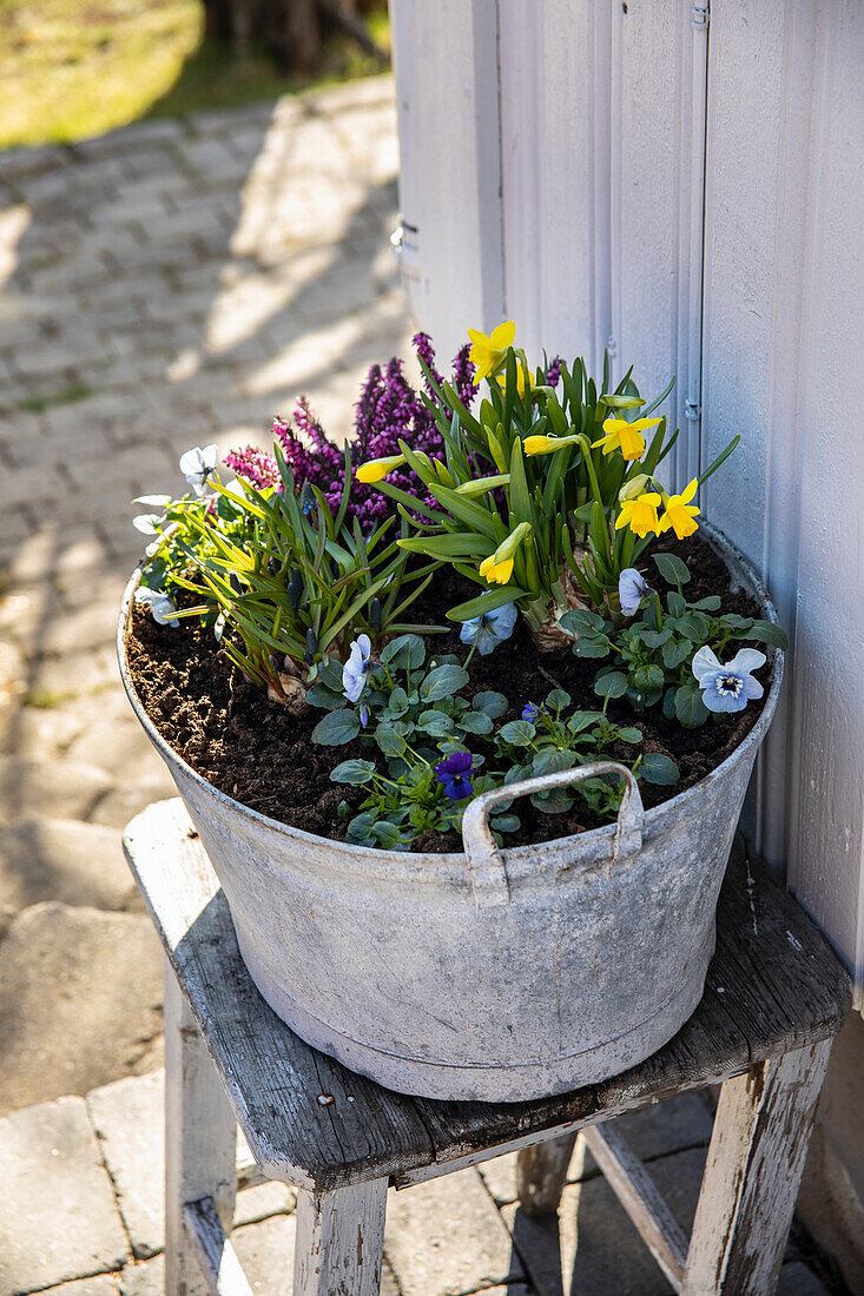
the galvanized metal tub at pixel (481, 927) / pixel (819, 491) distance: 0.4 m
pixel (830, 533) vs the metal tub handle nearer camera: the metal tub handle
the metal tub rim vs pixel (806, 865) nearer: the metal tub rim
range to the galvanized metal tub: 1.2 m
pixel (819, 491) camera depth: 1.3 m
